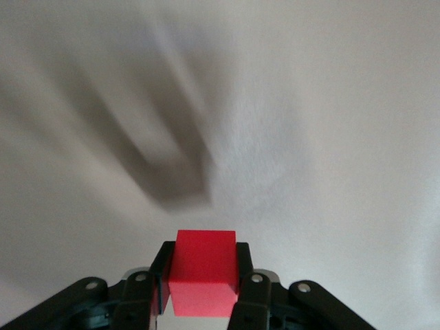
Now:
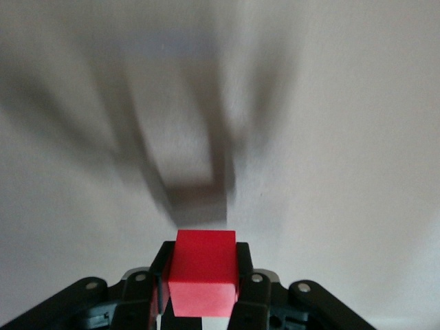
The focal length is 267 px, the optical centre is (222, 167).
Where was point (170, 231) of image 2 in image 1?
hidden
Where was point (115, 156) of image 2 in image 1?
hidden
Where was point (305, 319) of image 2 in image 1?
on the gripper
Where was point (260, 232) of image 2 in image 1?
hidden
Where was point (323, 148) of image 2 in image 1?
[307, 256]
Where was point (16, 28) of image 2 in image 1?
[142, 263]
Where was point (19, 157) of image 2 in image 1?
hidden
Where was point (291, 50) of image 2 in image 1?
[268, 230]
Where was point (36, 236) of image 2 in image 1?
out of view
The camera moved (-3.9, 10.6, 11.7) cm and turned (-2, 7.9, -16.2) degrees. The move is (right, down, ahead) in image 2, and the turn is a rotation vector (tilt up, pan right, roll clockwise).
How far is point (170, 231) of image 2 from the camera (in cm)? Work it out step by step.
Match in image 1: hidden, so can't triangulate
Depth: about 19.1 cm
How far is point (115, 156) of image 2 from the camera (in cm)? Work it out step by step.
Match in image 1: hidden, so can't triangulate
Depth: about 14.9 cm
